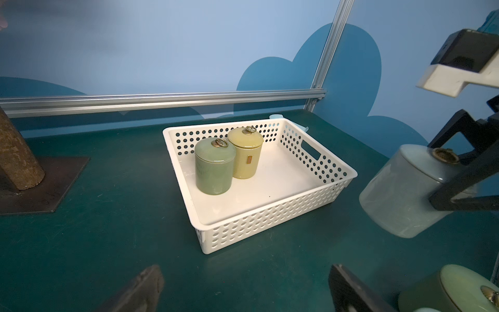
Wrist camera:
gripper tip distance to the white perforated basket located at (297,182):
35 cm
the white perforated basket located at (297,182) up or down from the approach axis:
down
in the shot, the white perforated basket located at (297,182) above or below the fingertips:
above
